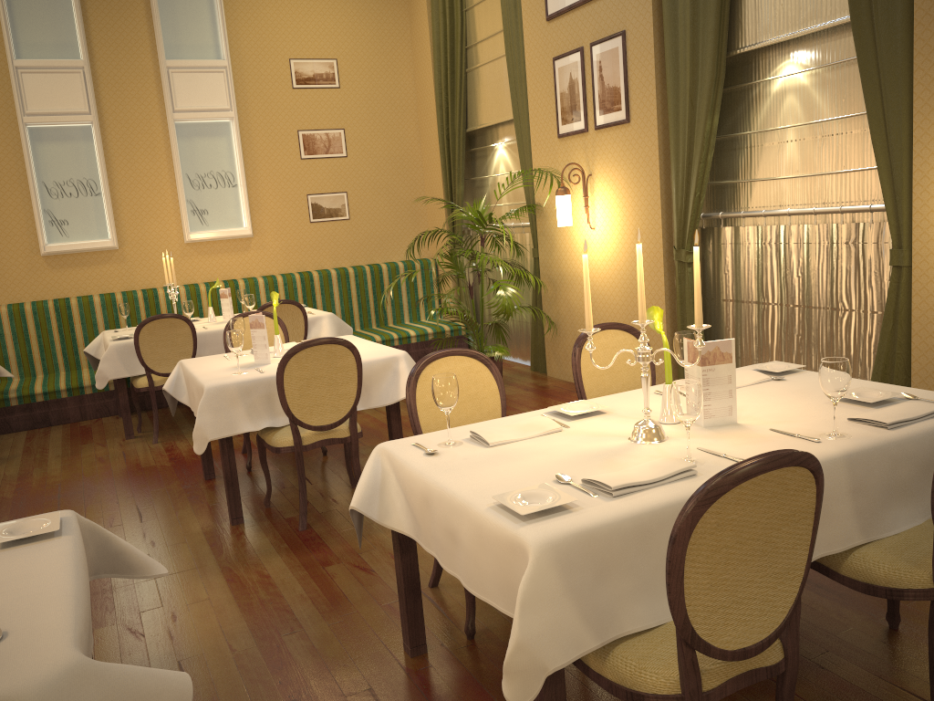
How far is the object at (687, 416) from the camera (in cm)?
222.3
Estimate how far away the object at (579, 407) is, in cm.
286.4
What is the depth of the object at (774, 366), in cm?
324.3
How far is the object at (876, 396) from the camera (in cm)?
270.7
